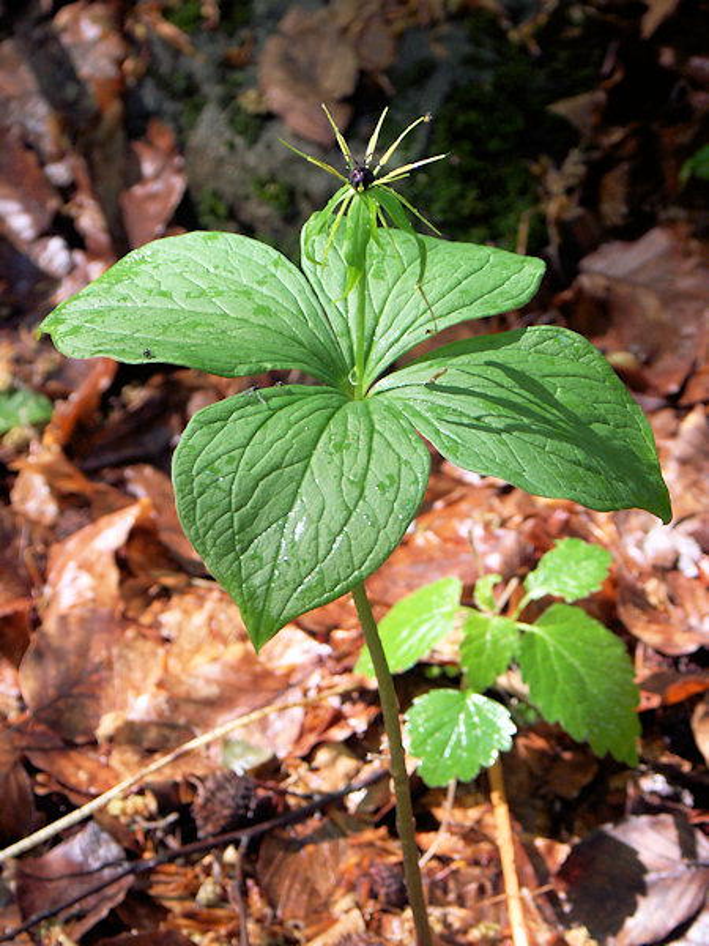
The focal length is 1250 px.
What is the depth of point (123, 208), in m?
0.53
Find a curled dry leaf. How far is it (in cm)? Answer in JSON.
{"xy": [153, 185], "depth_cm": 51.9}
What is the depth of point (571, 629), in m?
0.33
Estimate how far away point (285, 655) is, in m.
0.38
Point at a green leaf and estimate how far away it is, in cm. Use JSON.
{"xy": [204, 311], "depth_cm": 26.7}
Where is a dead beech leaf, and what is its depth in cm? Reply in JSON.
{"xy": [81, 629], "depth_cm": 38.3}
